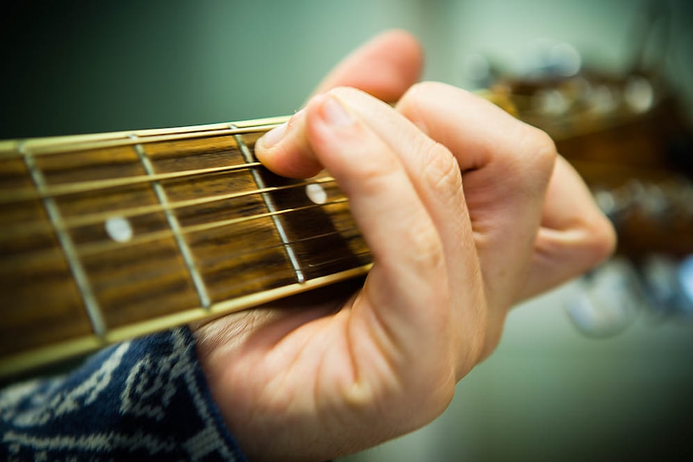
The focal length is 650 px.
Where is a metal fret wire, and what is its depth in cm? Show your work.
Pixel: (67, 249)
Edges: (21, 146), (103, 336)
Size in the image = √((103 − 21)² + (336 − 146)²) = 207 px
Real size ≈ 5.0 cm
Depth = focal length × real size / size in the image = 650 × 5.0 / 207 = 15.7 cm
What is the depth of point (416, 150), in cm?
18.6
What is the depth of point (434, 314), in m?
0.18
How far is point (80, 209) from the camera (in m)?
0.16
